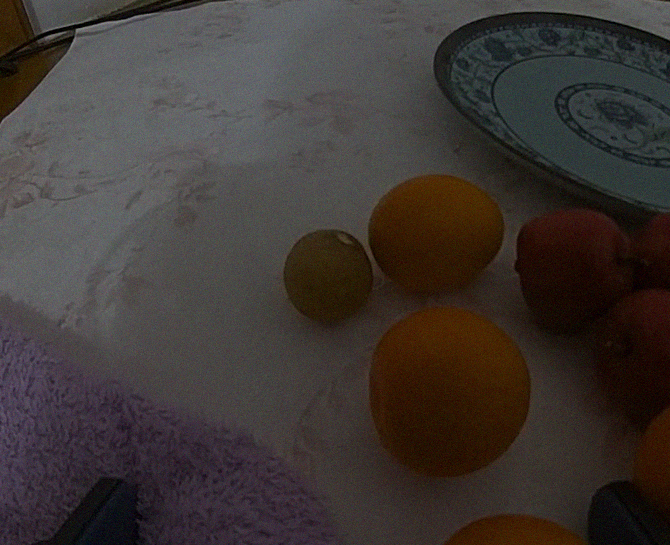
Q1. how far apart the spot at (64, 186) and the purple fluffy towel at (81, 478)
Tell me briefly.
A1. Estimated: 14.7 centimeters.

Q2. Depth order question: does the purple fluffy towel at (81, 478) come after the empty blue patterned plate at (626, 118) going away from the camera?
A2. no

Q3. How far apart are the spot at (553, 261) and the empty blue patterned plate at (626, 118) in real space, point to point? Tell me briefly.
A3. ~13.0 centimeters

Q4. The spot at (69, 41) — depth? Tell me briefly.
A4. Looks like 36.1 centimeters.

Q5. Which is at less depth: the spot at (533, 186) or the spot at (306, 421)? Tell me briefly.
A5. Looks like the spot at (306, 421).

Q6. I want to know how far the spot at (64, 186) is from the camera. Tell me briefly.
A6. I'd say 20.5 centimeters.

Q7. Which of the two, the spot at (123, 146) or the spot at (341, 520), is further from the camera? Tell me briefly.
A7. The spot at (123, 146).

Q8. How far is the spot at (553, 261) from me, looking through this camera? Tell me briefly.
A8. Depth: 12.3 centimeters.

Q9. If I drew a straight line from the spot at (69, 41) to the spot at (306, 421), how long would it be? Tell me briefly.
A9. approx 38.2 centimeters

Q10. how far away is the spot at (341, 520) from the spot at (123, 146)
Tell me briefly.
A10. Estimated: 18.4 centimeters.

